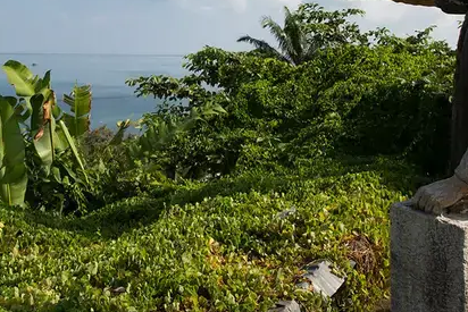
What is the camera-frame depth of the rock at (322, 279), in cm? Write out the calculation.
Edge pixels: (303, 269), (342, 285)
Real span across the line of sight: about 23.1 cm
Span in the image = sqrt((342 - 303)^2 + (285 - 269)^2) = 42 px
Focal length: about 570 px
Depth = focal length * real span / span in the image = 570 * 23.1 / 42 = 313.5 cm
